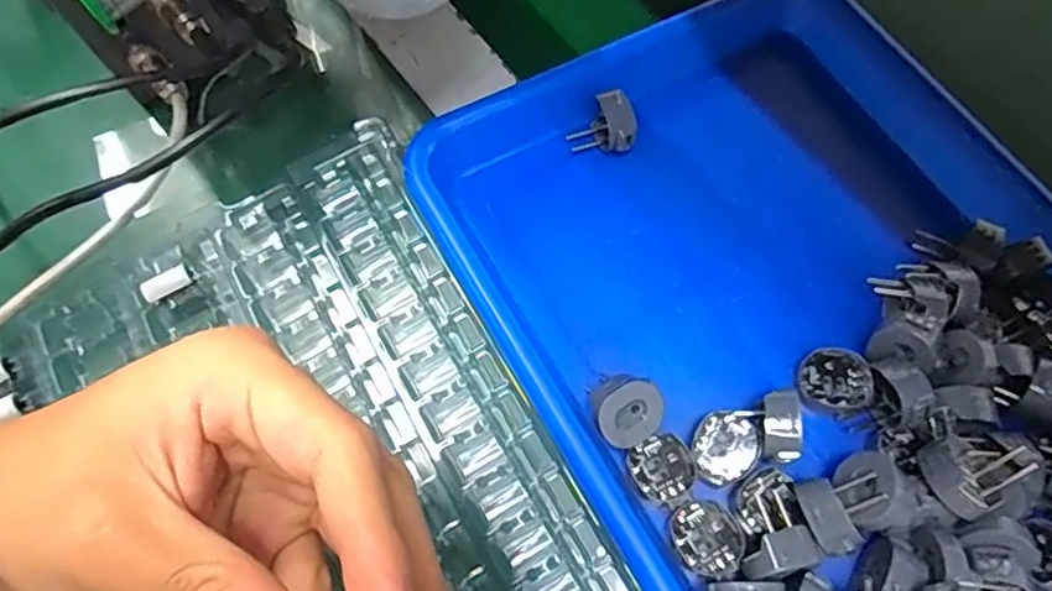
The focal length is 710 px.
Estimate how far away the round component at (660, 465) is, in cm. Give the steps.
Edge pixels: (645, 439), (682, 499)
Physical size ≈ 2.7 cm
Size in pixels = √((682 − 645)² + (499 − 439)²) = 70 px
Depth = focal length × physical size / size in pixels = 710 × 2.7 / 70 = 27.4 cm
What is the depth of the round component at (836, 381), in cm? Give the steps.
Edge pixels: (796, 380), (874, 380)
Physical size ≈ 3.2 cm
Size in pixels = 874 − 796 = 78 px
Depth = focal length × physical size / size in pixels = 710 × 3.2 / 78 = 29.1 cm
